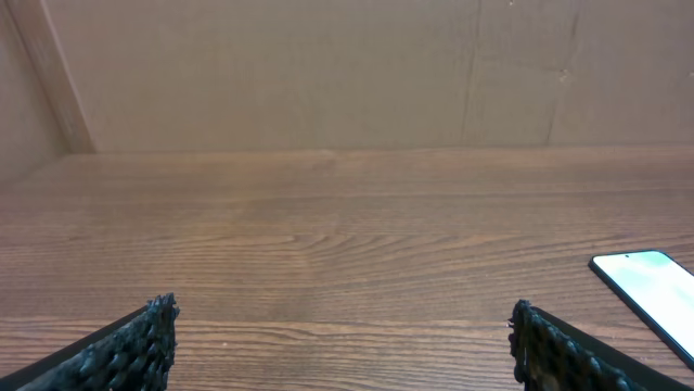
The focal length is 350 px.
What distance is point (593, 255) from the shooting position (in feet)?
1.18

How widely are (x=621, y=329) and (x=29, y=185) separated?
786mm

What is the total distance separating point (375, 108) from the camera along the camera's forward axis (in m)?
0.59

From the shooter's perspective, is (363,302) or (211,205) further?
(211,205)

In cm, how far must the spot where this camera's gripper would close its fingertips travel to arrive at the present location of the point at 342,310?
22.6

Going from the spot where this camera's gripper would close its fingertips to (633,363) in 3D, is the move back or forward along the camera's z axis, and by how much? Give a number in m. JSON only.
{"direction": "back", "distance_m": 0.032}

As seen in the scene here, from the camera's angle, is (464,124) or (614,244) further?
(464,124)

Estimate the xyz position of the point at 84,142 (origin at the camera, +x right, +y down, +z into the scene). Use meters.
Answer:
(-0.486, -0.098, 0.642)

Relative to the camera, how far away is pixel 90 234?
0.43 m

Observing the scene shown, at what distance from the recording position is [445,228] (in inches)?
16.11

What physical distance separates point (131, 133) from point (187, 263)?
383 mm

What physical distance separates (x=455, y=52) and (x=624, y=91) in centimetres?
28.2

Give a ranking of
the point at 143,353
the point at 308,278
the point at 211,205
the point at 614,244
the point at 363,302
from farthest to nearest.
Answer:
the point at 211,205 → the point at 614,244 → the point at 308,278 → the point at 363,302 → the point at 143,353

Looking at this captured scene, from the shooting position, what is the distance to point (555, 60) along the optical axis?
0.54 meters

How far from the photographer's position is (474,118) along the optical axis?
1.940 feet

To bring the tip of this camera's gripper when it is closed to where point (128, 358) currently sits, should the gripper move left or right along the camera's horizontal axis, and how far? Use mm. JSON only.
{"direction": "left", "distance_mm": 46}

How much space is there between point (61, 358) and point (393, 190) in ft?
1.46

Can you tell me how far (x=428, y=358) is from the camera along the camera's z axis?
0.878 ft

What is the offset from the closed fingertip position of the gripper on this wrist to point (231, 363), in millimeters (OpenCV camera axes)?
(-89, 95, 175)

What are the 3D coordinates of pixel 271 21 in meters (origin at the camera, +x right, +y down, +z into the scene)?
(-0.116, -0.266, 0.533)

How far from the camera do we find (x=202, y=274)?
35.8 centimetres

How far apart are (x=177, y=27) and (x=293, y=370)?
1.739ft

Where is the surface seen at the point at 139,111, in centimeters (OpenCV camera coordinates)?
(-36.3, -14.8, 60.9)

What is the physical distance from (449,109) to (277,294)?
0.42m

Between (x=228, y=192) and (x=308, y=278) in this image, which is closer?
(x=308, y=278)

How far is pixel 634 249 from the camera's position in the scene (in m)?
0.36

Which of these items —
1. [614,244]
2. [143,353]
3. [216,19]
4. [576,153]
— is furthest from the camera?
[576,153]
